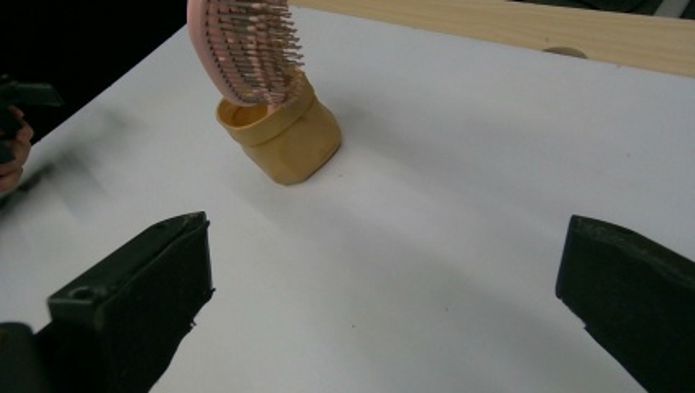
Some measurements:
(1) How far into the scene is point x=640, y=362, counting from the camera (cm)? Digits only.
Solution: 7.1
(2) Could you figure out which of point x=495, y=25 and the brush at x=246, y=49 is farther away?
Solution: point x=495, y=25
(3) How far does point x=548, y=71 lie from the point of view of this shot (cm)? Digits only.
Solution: 30.1
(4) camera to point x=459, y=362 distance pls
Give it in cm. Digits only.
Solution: 20.4
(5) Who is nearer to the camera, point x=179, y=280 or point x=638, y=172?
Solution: point x=179, y=280
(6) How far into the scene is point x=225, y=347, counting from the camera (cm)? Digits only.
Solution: 25.4
